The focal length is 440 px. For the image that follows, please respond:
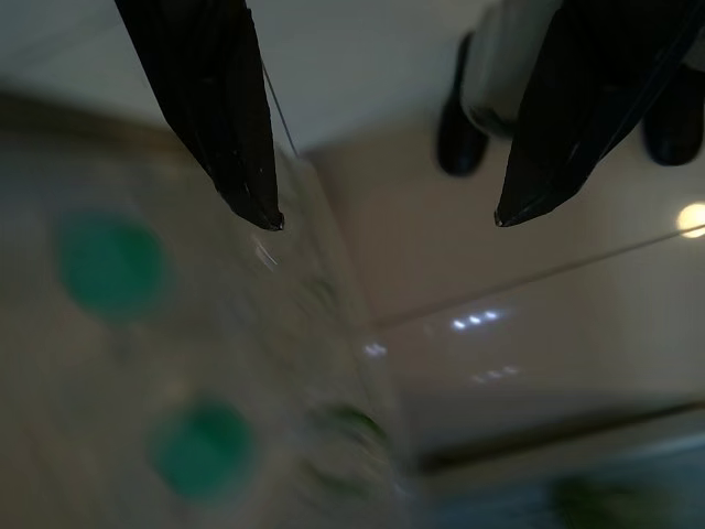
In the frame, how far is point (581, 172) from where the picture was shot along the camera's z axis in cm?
8.4

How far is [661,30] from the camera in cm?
6.5

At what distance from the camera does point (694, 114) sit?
1.819 ft

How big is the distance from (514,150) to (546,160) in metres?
0.017

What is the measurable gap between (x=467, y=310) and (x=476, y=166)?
8.76 inches

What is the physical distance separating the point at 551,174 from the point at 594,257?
647mm

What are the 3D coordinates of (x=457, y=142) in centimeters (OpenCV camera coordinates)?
(14.9, -18.6, 61.6)

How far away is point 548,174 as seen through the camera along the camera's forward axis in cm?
8.8

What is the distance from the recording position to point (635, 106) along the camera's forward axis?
7.2 cm

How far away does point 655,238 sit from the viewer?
62.7 cm

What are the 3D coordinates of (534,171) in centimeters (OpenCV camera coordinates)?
(3.9, -2.2, 9.4)

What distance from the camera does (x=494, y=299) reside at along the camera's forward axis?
0.682 metres

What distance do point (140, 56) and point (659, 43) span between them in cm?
8.0

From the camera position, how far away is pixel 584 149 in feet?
0.261

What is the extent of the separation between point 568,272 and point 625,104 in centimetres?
65.3

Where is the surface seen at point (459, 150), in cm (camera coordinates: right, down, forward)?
(15.2, -17.5, 61.7)

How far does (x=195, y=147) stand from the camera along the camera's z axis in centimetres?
7.9
